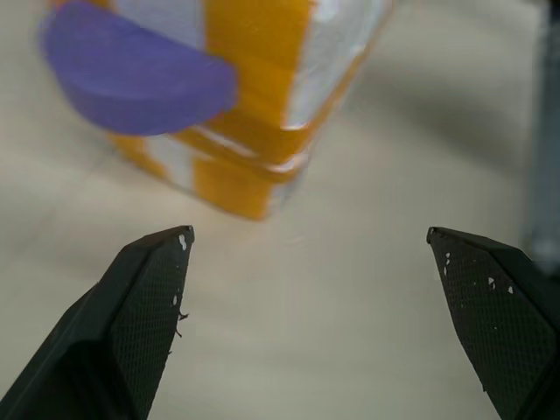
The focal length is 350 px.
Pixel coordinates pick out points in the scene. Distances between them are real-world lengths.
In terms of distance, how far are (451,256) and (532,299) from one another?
0.029m

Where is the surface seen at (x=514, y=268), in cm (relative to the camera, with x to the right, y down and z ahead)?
(4.9, 1.2, 7.1)

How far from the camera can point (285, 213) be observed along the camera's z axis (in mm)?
291

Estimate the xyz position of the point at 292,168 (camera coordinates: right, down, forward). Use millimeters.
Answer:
(7, -25, 205)

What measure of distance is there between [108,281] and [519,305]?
0.080 metres

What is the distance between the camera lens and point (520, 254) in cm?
7.5

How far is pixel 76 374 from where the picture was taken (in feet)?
0.186

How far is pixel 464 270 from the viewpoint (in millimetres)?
85

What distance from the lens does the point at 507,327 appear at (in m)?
0.069

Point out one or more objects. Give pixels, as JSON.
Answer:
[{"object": "purple handle", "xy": [132, 79]}]

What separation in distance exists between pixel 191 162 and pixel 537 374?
0.220 meters

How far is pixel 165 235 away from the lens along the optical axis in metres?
0.088

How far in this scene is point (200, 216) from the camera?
28.1 centimetres

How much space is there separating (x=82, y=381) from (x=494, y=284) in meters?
0.082

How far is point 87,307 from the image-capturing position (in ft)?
0.202
